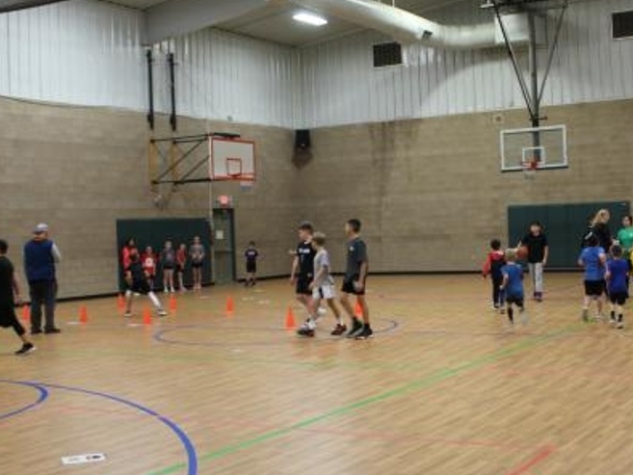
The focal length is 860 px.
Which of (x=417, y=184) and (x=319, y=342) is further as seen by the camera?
(x=417, y=184)

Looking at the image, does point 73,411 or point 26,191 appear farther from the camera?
point 26,191

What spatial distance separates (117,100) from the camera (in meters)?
24.9

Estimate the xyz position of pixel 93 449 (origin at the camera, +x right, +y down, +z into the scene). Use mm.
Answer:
(-1730, 1661, 6974)

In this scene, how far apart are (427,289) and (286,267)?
344 inches

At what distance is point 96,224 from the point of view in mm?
24231

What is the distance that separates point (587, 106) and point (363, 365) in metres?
17.7

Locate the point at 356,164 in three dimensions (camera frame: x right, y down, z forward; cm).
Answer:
(143, -256, 2985)

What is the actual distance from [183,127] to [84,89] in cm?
356

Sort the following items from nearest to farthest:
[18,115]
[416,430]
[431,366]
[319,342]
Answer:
[416,430] < [431,366] < [319,342] < [18,115]

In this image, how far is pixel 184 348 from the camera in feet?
42.5

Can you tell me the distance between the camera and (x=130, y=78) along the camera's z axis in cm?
2532

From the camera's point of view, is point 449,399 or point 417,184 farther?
point 417,184

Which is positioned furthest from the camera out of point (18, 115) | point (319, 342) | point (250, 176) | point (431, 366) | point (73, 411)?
point (250, 176)

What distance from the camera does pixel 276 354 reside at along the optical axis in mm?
11765

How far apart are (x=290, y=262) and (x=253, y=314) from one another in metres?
12.6

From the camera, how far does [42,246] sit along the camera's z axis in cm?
1466

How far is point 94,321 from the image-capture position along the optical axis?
698 inches

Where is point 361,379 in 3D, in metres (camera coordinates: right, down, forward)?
(0.50, 1.55, 9.42)

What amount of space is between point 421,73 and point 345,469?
23744mm

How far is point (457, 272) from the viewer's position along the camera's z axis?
91.6 feet

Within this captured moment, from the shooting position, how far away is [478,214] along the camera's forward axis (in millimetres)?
27418

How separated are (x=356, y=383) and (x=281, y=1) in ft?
44.6
